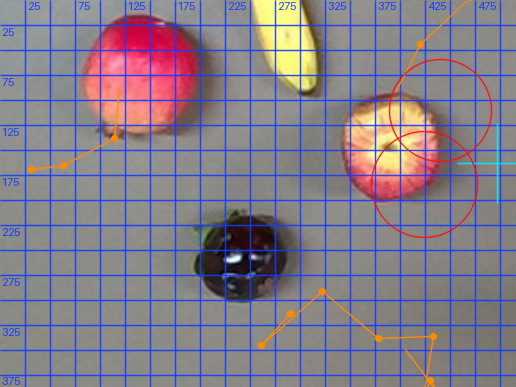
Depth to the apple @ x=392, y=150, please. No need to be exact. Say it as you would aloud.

Twenty-two inches

